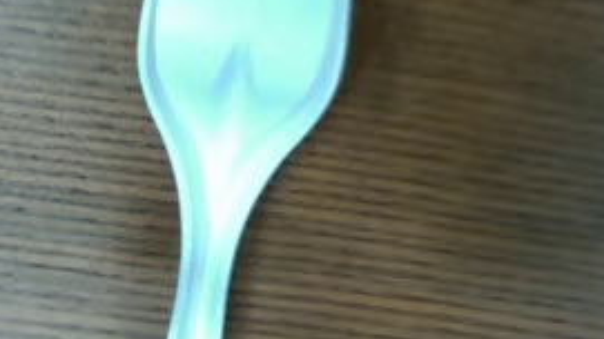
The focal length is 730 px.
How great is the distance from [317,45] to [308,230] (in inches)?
1.27

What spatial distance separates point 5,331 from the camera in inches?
4.96

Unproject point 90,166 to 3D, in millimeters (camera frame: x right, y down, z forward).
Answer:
(-36, -1, 120)

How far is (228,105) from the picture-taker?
0.11 meters

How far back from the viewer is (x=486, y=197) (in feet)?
0.41

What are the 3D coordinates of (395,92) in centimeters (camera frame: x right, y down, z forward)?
(1.5, -1.2, 12.1)

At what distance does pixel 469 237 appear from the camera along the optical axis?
12.8 centimetres

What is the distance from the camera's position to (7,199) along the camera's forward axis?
0.395 ft

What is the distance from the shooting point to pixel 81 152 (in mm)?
120

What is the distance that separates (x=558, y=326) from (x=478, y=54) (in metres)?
0.05

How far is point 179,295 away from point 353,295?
0.101ft

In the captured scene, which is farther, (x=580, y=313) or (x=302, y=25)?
(x=580, y=313)

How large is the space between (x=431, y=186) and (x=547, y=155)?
20 mm

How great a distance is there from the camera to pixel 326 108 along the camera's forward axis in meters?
0.12

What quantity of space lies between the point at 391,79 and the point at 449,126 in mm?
13

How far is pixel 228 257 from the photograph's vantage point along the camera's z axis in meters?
0.12

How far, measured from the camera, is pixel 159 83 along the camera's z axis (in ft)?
0.36

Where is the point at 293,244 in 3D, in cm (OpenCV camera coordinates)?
(-0.2, 1.3, 12.6)

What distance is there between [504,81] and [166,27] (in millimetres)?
55
